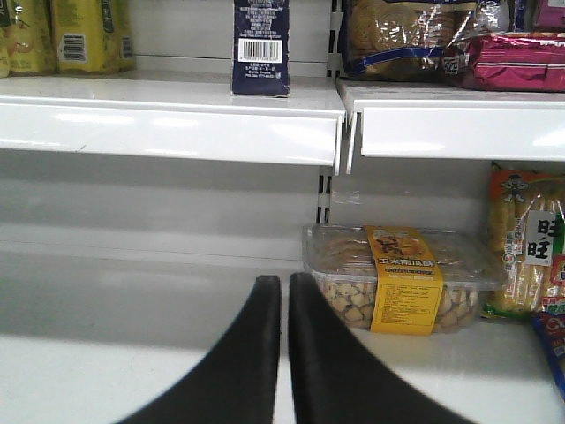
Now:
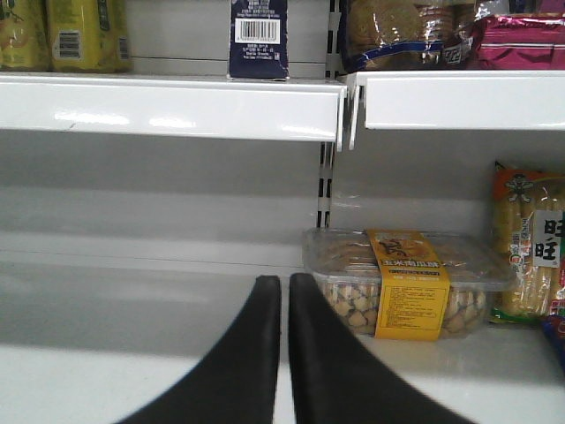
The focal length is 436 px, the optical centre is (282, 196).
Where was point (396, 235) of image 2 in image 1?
[394, 232]
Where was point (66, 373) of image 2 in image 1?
[76, 364]
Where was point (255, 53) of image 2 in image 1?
[257, 71]
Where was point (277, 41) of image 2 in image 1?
[279, 61]
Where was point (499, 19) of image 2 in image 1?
[495, 39]
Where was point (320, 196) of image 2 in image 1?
[319, 192]
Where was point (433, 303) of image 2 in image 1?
[426, 301]
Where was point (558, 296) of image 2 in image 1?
[549, 293]
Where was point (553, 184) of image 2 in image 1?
[548, 185]
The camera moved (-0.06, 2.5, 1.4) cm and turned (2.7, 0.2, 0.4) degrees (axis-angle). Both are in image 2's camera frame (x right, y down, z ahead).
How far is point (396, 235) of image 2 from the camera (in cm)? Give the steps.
In image 1: (394, 232)
Lens distortion: small
With the camera's turn undone = (394, 232) rotated by (-2.7, -0.2, -0.4) degrees = (393, 252)
Disparity in y = 252 - 235 = 17 px
Pixels from centre = 252 - 196 = 56 px
Depth = (focal length * move down - pixels from centre * move ahead) / disparity = (436 * 2.5 - 56 * 1.4) / 17 = (1090 - 78.4) / 17 = 1011.6 / 17 = 59.5 cm
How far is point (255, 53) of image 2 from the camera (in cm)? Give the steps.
In image 1: (257, 71)
Lens distortion: small
With the camera's turn undone = (257, 71) rotated by (-2.7, -0.2, -0.4) degrees = (255, 93)
Disparity in y = 93 - 53 = 40 px
Pixels from centre = 93 - 196 = -103 px
Depth = (focal length * move down - pixels from centre * move ahead) / disparity = (436 * 2.5 - (-103) * 1.4) / 40 = (1090 - (-144.2)) / 40 = 1234.2 / 40 = 30.9 cm
